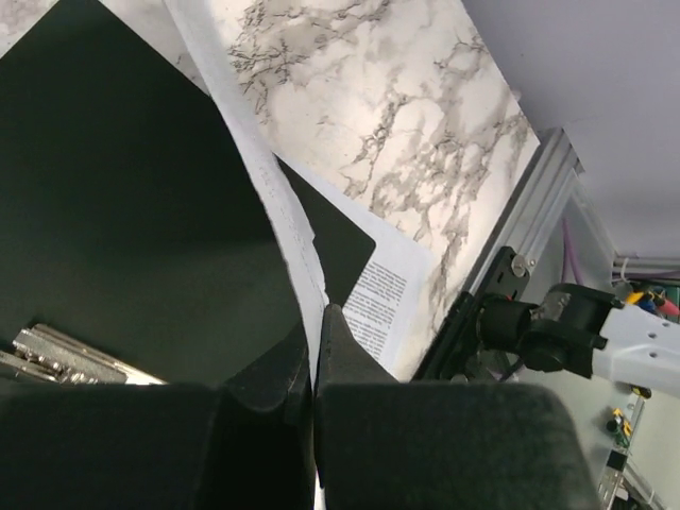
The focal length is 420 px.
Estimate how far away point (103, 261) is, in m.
0.287
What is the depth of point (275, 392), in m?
0.074
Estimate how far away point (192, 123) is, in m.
0.317
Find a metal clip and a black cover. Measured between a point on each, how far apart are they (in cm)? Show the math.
Metal clip: pixel (46, 355), depth ~ 26.8 cm
Black cover: pixel (140, 249), depth ~ 30.0 cm
Difference across the image ~ 8.4 cm
Depth difference = 30.0 - 26.8 = 3.2 cm
Total distance = sqrt(difference across the image**2 + depth difference**2) = sqrt(8.4**2 + 3.2**2) = 9.0 cm
